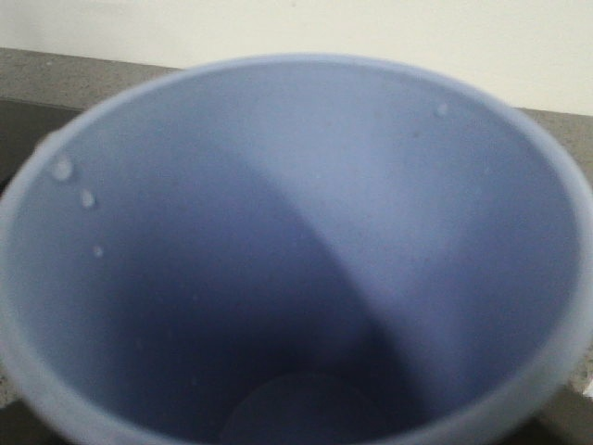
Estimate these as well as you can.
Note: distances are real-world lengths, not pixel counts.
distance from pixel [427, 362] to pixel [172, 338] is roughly 6.4 cm
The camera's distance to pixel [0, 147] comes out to 28.5 cm.
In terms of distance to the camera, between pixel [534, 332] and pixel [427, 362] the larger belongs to pixel [427, 362].
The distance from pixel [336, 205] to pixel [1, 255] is 7.6 cm.
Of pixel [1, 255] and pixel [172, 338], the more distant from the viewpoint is pixel [172, 338].
